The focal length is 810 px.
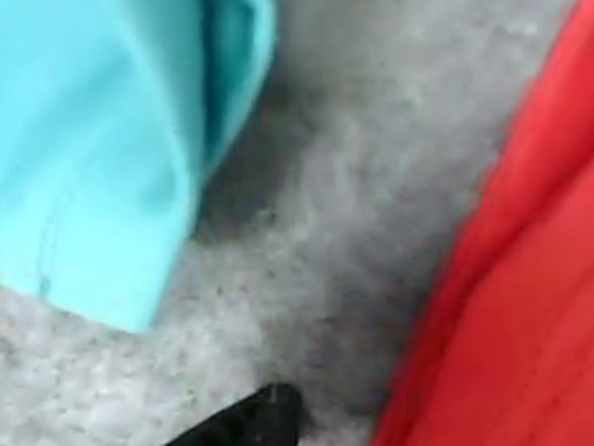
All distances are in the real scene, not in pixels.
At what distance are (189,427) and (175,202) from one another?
0.165ft

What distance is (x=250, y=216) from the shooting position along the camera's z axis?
10.5cm

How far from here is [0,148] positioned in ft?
0.294

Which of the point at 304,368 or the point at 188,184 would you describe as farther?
the point at 304,368

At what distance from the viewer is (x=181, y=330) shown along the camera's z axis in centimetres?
11.4

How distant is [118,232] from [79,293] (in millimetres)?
10

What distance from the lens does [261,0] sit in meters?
0.074

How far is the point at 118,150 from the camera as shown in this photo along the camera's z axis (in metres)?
0.084

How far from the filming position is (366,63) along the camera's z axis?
0.095m

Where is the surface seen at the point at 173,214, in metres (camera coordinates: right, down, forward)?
(-0.012, -0.001, 0.083)

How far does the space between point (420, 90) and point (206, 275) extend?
0.123 feet

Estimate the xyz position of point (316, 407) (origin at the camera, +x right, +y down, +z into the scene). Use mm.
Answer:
(3, 27, 119)

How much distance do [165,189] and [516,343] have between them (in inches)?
2.05

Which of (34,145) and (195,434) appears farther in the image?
(195,434)

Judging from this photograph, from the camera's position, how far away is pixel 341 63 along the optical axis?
96 mm

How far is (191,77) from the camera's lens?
0.247 feet

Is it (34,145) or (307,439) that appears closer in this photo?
(34,145)

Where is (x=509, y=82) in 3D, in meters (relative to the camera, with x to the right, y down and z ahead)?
(0.025, -0.016, 0.096)

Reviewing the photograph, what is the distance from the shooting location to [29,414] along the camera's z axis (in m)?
0.122

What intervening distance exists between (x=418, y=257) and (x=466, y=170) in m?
0.014
